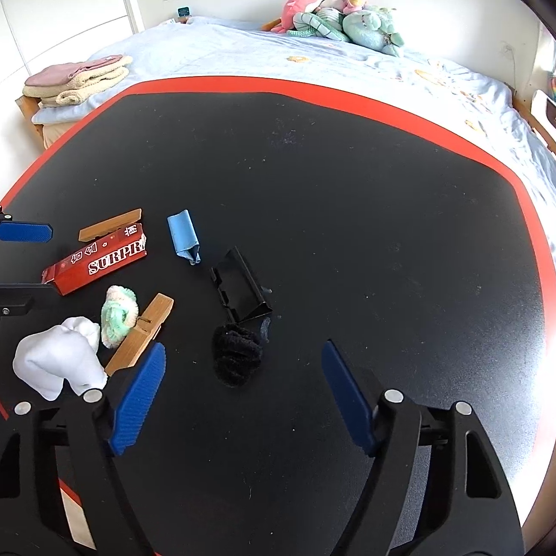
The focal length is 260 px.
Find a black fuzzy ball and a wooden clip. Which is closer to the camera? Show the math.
Black fuzzy ball: pixel (238, 352), depth ≈ 12.1 cm
Wooden clip: pixel (102, 228), depth ≈ 19.1 cm
Depths: 12.1 < 19.1
Answer: black fuzzy ball
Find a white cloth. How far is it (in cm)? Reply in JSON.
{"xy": [62, 352], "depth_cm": 10.9}
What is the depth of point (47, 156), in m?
0.295
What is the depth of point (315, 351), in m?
0.136
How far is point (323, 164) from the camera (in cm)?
20.8
